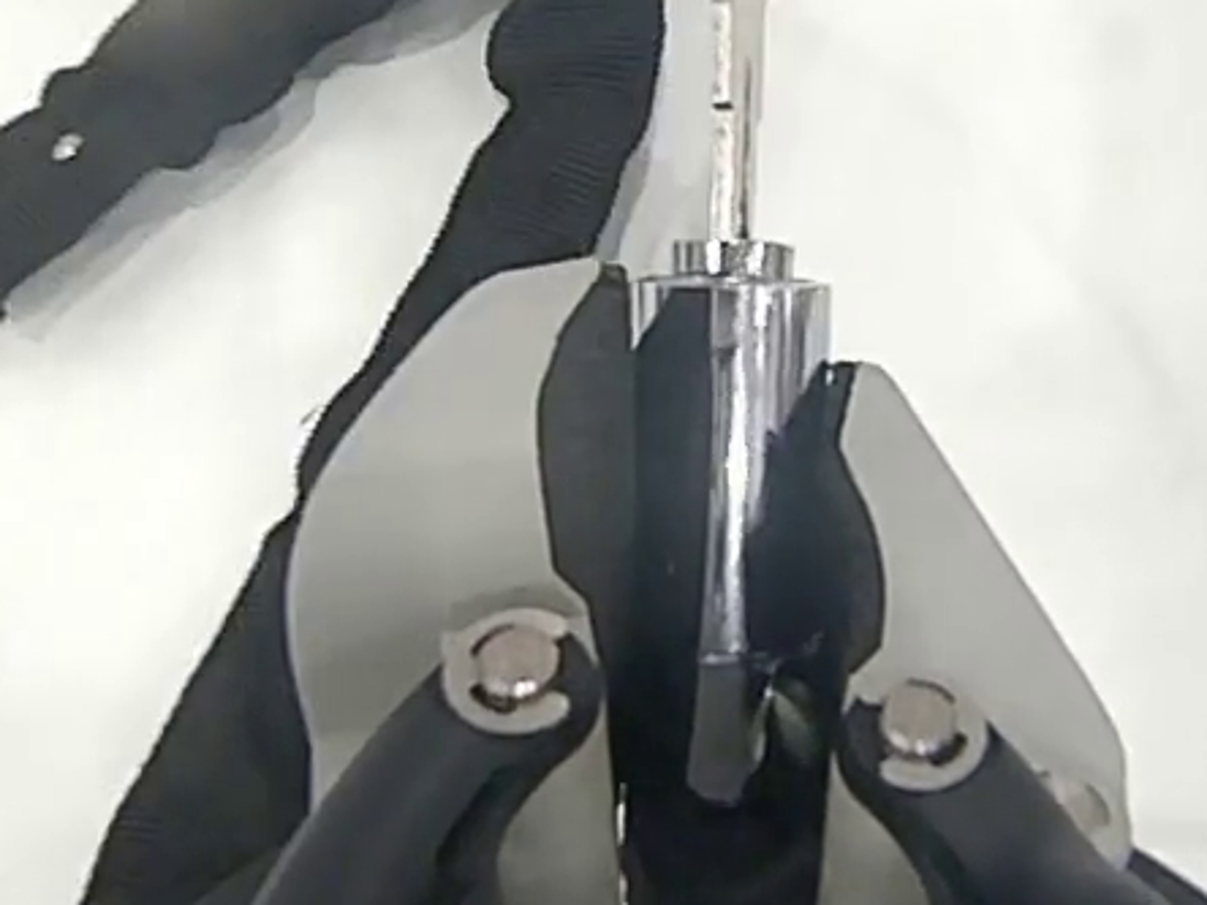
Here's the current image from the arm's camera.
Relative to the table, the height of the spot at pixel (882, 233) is 0.00 m.
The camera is 0.19 m above the table.
